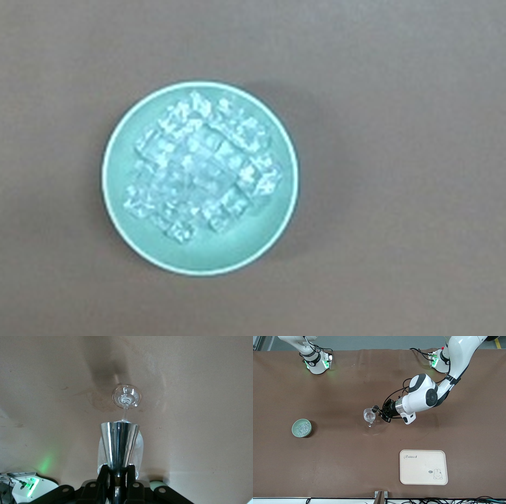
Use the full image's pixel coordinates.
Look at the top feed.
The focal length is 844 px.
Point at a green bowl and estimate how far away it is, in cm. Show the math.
Pixel: (120, 209)
Edge pixels: (103, 180), (301, 180)
Apparent span = 301 − 103 = 198 px
Physical span ≈ 13.7 cm
Distance = focal length × physical span ÷ apparent span = 844 × 13.7 ÷ 198 = 58.4 cm
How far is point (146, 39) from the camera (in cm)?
61.5
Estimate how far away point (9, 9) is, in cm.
61.3
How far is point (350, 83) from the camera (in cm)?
61.7
